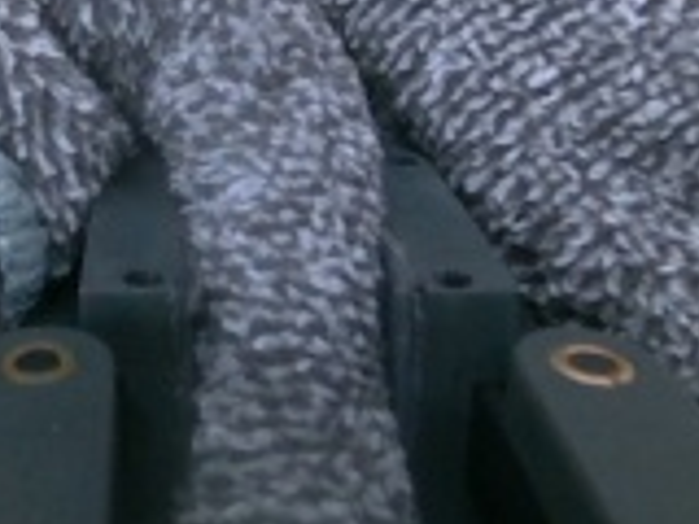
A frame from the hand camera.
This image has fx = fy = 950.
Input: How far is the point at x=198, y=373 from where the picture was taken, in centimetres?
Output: 7.3 centimetres.
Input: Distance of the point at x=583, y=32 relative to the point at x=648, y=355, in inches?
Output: 1.2 inches.
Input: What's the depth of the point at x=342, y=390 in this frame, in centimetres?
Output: 7.4 centimetres.
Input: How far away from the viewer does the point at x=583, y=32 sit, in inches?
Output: 3.4 inches.
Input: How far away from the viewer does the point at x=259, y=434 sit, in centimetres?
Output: 7.2 centimetres.
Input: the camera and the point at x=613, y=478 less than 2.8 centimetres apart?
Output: No.
